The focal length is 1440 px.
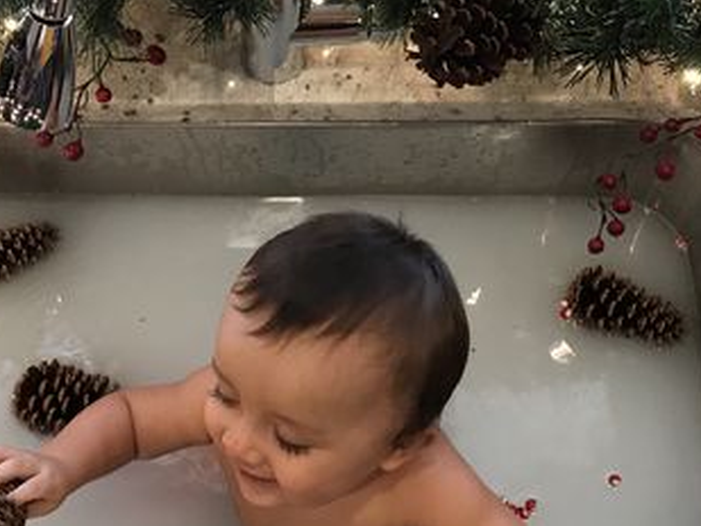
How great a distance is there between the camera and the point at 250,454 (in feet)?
3.18

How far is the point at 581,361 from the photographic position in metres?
1.26

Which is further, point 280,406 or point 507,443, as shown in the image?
point 507,443

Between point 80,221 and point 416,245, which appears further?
point 80,221

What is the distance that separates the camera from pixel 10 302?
1.25 metres

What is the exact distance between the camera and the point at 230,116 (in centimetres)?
120

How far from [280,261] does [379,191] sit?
384 mm

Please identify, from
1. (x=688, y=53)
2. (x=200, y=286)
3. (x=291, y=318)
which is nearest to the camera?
(x=291, y=318)

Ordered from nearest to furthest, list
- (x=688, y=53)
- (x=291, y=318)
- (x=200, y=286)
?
1. (x=291, y=318)
2. (x=688, y=53)
3. (x=200, y=286)

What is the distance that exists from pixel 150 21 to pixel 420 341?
441 millimetres

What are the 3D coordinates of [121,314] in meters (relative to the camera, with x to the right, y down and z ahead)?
(-0.20, 0.04, 1.26)

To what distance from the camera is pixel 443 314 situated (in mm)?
932

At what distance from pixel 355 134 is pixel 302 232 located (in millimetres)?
292

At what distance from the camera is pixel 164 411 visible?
1.11m

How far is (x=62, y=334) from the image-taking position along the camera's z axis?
124 centimetres

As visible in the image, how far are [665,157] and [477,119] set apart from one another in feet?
0.53

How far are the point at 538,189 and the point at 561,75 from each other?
5.7 inches

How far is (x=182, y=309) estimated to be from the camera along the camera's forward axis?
1263 mm

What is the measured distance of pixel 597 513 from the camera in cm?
120

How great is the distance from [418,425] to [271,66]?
34 cm

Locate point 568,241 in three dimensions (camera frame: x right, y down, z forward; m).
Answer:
(0.19, -0.02, 1.30)

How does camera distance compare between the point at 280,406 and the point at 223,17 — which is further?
the point at 223,17

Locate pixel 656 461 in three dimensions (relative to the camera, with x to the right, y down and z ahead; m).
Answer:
(0.25, 0.16, 1.22)
